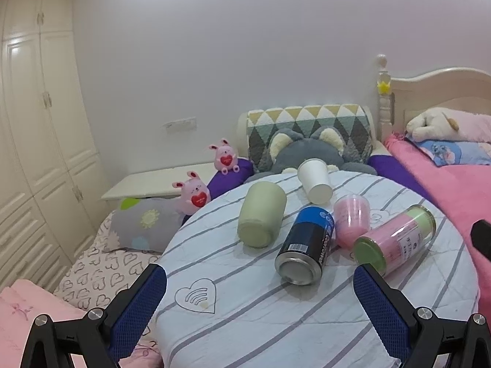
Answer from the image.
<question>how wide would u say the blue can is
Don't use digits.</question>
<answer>Six centimetres.</answer>
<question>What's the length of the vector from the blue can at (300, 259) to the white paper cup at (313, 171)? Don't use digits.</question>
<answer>Twenty-four centimetres.</answer>
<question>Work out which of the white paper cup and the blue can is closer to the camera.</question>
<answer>The blue can.</answer>
